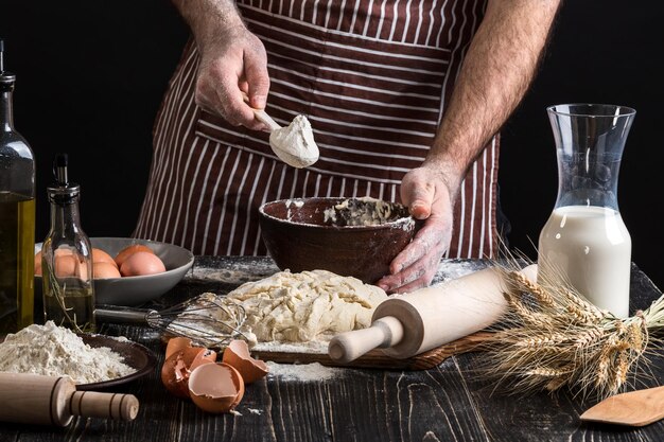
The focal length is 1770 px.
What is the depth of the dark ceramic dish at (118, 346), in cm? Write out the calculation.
Opposite edges: (76, 386), (156, 358)
True size ≈ 8.6 cm
Size in pixels = √((156 − 76)² + (386 − 358)²) = 85 px
Depth = focal length × true size ÷ size in pixels = 1770 × 8.6 ÷ 85 = 179.1 cm
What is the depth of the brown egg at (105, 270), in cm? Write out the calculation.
Opposite edges: (92, 273), (119, 273)
True size ≈ 3.1 cm
Size in pixels = 119 − 92 = 27 px
Depth = focal length × true size ÷ size in pixels = 1770 × 3.1 ÷ 27 = 203.2 cm
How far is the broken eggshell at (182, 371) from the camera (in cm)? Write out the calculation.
Opposite edges: (204, 347), (170, 392)
True size ≈ 5.5 cm
Size in pixels = √((204 − 170)² + (392 − 347)²) = 56 px
Depth = focal length × true size ÷ size in pixels = 1770 × 5.5 ÷ 56 = 173.8 cm
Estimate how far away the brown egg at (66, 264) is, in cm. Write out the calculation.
Opposite edges: (55, 269), (77, 270)
True size ≈ 2.4 cm
Size in pixels = √((77 − 55)² + (270 − 269)²) = 22 px
Depth = focal length × true size ÷ size in pixels = 1770 × 2.4 ÷ 22 = 193.1 cm
